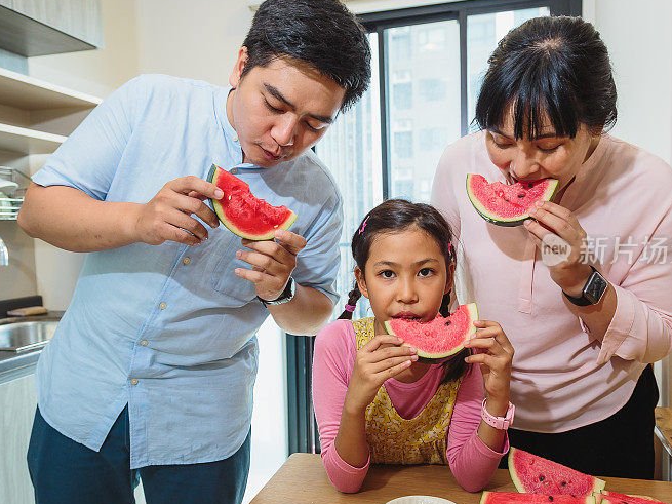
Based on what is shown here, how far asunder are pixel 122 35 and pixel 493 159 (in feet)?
11.9

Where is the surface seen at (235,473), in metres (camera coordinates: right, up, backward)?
(-0.29, -0.64, -1.64)

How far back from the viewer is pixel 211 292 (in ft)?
5.07

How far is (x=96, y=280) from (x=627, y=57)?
9.24 ft

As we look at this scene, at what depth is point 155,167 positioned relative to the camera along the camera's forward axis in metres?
1.51

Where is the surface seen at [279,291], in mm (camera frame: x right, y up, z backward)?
(-142, -99, -1425)

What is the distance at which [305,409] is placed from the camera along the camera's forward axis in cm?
422

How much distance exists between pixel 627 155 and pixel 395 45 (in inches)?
122

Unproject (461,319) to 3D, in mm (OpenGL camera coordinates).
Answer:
(306, -165, -1359)

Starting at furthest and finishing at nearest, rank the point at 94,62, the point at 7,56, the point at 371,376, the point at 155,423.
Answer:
1. the point at 94,62
2. the point at 7,56
3. the point at 155,423
4. the point at 371,376

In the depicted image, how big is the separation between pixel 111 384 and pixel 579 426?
4.20ft

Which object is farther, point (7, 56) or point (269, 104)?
point (7, 56)

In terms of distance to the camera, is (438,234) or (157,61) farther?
(157,61)

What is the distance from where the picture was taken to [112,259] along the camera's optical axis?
155cm

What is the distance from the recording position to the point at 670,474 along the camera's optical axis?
224 centimetres

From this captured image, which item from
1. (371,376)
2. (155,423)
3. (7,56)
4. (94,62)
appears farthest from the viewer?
(94,62)

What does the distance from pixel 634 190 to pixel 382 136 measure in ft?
8.97

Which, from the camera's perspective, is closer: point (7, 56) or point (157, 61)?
point (7, 56)

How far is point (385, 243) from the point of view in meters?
1.54

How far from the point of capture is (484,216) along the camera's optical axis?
1.46m

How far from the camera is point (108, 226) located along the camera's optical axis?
1.34 metres

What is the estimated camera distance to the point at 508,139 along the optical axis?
133cm

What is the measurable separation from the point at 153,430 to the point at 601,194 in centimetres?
136
